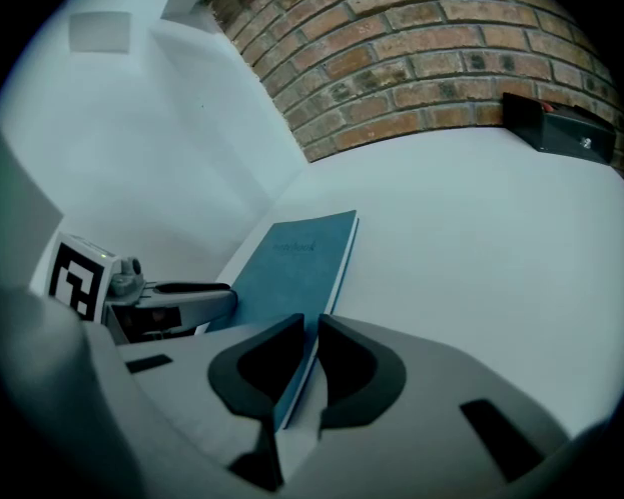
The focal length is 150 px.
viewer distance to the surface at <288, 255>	0.169 m.
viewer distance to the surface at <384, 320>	0.096 m.
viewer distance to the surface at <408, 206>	0.148 m.
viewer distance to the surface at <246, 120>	0.289 m.
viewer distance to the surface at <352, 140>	0.344 m.
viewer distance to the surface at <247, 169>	0.321 m.
